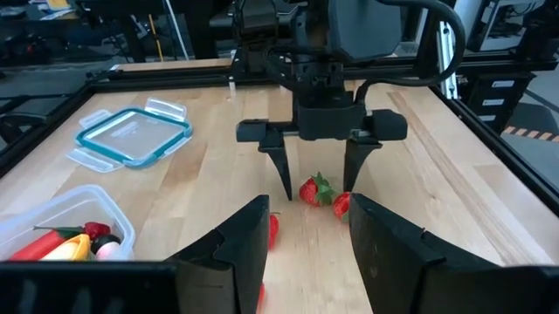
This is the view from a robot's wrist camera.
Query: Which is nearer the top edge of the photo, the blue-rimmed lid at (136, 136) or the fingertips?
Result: the blue-rimmed lid at (136, 136)
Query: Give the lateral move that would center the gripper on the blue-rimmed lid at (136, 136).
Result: left: 25.1 centimeters
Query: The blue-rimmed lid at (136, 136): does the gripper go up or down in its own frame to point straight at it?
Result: down
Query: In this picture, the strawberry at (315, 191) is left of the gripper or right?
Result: right
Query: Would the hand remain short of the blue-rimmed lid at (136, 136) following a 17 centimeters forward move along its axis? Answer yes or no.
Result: yes
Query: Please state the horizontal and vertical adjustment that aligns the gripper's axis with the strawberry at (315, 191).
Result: right: 2.8 centimeters, down: 9.0 centimeters
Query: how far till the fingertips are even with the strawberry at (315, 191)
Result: approximately 19.7 centimeters
